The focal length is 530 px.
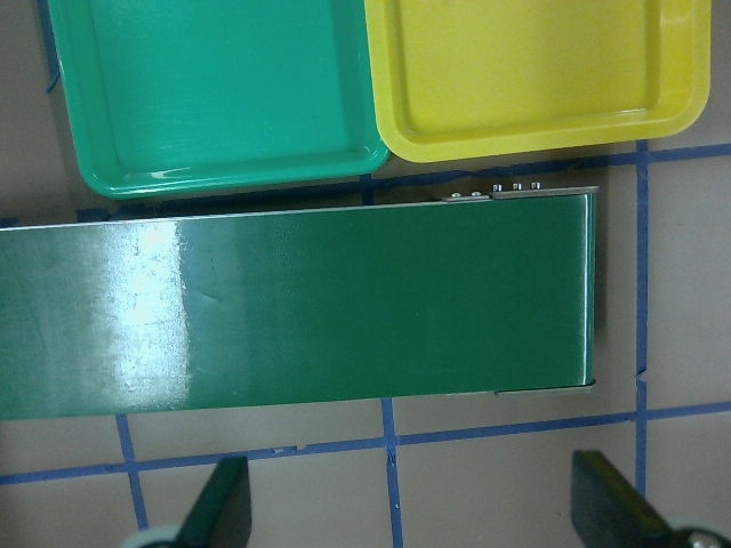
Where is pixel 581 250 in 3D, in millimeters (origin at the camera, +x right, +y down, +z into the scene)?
(159, -17, 395)

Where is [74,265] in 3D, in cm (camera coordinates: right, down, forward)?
(-21.7, -0.6, 39.4)

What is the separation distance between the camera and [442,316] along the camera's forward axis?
0.404 m

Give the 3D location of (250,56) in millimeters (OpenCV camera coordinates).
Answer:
(-95, -177, 432)

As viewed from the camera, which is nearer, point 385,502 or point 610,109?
point 610,109

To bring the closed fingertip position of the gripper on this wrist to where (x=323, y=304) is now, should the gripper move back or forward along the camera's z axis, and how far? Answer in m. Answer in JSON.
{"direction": "forward", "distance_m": 0.241}

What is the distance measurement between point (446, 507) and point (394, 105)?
1.231 feet

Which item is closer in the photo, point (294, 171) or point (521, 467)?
point (294, 171)

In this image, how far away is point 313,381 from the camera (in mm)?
411

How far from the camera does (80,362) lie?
408 millimetres

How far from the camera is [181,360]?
40.8 centimetres

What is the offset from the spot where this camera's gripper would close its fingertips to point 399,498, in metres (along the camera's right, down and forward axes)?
(0.018, 0.158, 0.351)

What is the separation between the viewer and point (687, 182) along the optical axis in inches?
18.00

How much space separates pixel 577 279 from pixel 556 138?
113mm

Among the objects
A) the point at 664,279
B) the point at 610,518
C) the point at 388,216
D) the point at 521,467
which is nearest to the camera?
the point at 610,518

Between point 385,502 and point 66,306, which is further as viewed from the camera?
point 385,502

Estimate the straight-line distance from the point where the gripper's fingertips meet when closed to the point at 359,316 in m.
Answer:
0.245

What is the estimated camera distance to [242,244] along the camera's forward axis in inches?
15.44

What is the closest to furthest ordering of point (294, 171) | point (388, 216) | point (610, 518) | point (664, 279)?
point (610, 518)
point (388, 216)
point (294, 171)
point (664, 279)

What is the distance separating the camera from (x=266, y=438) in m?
0.497

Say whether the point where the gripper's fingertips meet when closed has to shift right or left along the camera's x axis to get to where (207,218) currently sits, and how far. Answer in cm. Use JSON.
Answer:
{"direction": "left", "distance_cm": 12.9}

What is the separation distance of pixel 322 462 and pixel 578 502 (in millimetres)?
394

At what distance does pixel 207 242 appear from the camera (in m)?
0.392

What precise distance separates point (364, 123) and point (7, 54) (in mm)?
298

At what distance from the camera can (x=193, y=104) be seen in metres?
0.438

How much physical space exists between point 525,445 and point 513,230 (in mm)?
228

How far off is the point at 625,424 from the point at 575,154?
257 mm
